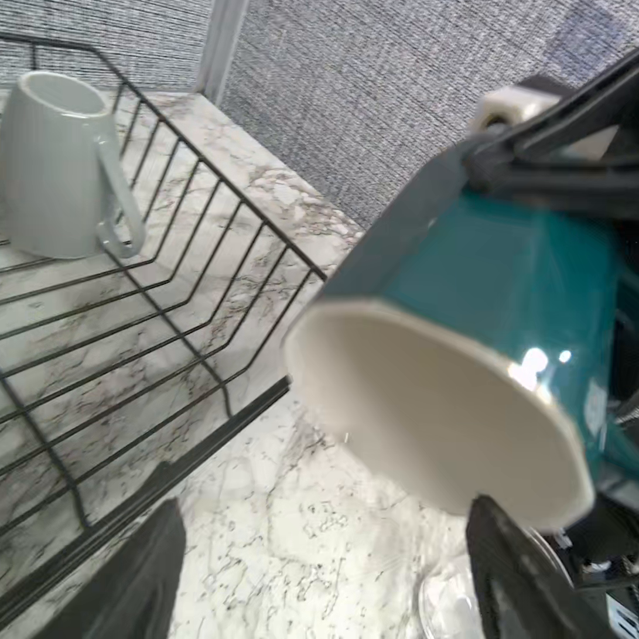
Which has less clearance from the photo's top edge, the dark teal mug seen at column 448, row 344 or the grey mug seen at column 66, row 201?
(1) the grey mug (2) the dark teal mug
(1) the grey mug
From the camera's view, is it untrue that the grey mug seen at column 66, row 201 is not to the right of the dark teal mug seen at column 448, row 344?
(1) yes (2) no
(2) no
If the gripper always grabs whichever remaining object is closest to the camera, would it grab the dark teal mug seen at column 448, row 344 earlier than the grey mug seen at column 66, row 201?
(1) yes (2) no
(1) yes
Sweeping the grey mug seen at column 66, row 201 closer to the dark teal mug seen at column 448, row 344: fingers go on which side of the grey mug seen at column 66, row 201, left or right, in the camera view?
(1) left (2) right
(1) left
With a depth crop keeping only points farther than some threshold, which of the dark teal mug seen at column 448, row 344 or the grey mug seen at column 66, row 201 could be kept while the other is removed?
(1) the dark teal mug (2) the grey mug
(2) the grey mug
